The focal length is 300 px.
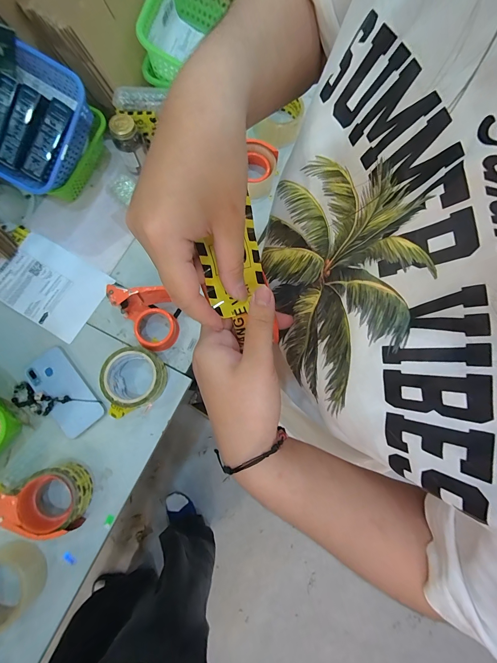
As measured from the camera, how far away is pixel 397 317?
16.4 cm

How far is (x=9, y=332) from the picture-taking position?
1.816 ft

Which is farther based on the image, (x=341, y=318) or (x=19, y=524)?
(x=19, y=524)

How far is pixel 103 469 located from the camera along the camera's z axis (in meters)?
0.51

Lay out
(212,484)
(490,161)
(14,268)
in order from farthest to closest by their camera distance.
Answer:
(212,484), (14,268), (490,161)

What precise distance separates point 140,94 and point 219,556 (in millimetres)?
1390

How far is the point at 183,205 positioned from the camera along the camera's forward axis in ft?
0.54

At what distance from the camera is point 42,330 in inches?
21.84

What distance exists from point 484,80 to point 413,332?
0.408 feet

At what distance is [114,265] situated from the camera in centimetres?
58.6

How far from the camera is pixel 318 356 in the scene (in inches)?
8.06

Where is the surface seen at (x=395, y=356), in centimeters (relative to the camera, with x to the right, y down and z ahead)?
(7.8, 1.3, 16.0)

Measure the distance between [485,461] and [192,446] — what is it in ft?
3.96

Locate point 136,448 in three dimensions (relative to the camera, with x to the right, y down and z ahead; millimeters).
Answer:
(-194, 203, 520)

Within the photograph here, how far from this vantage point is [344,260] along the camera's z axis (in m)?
0.20

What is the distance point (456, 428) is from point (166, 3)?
0.86 meters

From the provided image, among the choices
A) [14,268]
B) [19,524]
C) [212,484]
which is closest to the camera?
[19,524]

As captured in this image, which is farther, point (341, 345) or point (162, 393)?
point (162, 393)

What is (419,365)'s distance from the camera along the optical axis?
152 millimetres

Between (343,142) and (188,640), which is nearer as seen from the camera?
(343,142)

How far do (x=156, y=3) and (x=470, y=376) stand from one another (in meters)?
0.80

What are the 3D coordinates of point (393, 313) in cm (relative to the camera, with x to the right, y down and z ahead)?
(8.0, -1.0, 16.5)

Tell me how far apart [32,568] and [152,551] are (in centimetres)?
77.3
